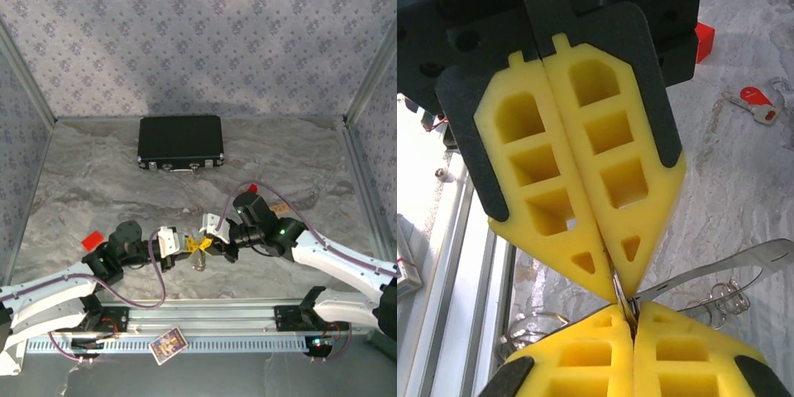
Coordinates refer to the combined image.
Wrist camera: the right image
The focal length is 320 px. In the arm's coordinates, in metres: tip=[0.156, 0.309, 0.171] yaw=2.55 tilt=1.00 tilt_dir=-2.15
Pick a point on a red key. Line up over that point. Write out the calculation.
Red key: at (754, 102)
Spot straight below the gripper: (638, 367)
Gap right in the picture ≈ 0.128 m
Gap up in the picture ≈ 0.246 m
Picture right, in the arm's axes = (cos(yaw), sin(yaw)) = (cos(2.55), sin(2.55)) = (-0.830, 0.558)
Picture up, in the arm's axes = (-sin(yaw), cos(yaw)) = (-0.558, -0.830)
Move = gap right * picture right + gap up * picture up = 0.128 * (-0.830, 0.558) + 0.246 * (-0.558, -0.830) = (-0.244, -0.133) m
Goal = tip + move = (0.156, 0.309) + (-0.244, -0.133) = (-0.088, 0.176) m
Distance to move = sqrt((-0.244)^2 + (-0.133)^2) = 0.278 m
Lined up before moving (within 0.02 m)? 0.278 >= 0.02, so no
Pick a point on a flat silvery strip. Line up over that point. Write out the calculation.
Flat silvery strip: at (763, 254)
Spot straight below the gripper: (638, 367)
Gap right in the picture ≈ 0.103 m
Gap up in the picture ≈ 0.079 m
Picture right, in the arm's axes = (cos(yaw), sin(yaw)) = (cos(2.55), sin(2.55)) = (-0.830, 0.558)
Picture up, in the arm's axes = (-sin(yaw), cos(yaw)) = (-0.558, -0.830)
Move = gap right * picture right + gap up * picture up = 0.103 * (-0.830, 0.558) + 0.079 * (-0.558, -0.830) = (-0.130, -0.008) m
Goal = tip + move = (0.156, 0.309) + (-0.130, -0.008) = (0.026, 0.301) m
Distance to move = sqrt((-0.130)^2 + (-0.008)^2) = 0.130 m
Lined up before moving (within 0.02 m)? 0.130 >= 0.02, so no
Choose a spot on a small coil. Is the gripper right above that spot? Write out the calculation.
Small coil: at (730, 296)
Spot straight below the gripper: (638, 367)
Gap right in the picture ≈ 0.071 m
Gap up in the picture ≈ 0.047 m
Picture right, in the arm's axes = (cos(yaw), sin(yaw)) = (cos(2.55), sin(2.55)) = (-0.830, 0.558)
Picture up, in the arm's axes = (-sin(yaw), cos(yaw)) = (-0.558, -0.830)
Move = gap right * picture right + gap up * picture up = 0.071 * (-0.830, 0.558) + 0.047 * (-0.558, -0.830) = (-0.085, 0.001) m
Goal = tip + move = (0.156, 0.309) + (-0.085, 0.001) = (0.071, 0.310) m
Distance to move = sqrt((-0.085)^2 + 0.001^2) = 0.085 m
Lined up (within 0.02 m)? 0.085 >= 0.02, so no
